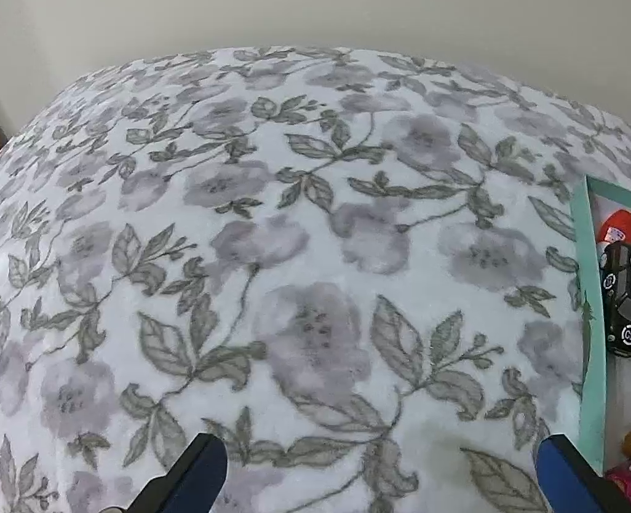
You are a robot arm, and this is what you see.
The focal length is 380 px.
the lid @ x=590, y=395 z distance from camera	152 millimeters
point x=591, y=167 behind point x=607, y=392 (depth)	124 millimeters
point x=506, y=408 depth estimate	170 millimeters
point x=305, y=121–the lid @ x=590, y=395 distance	320 millimeters
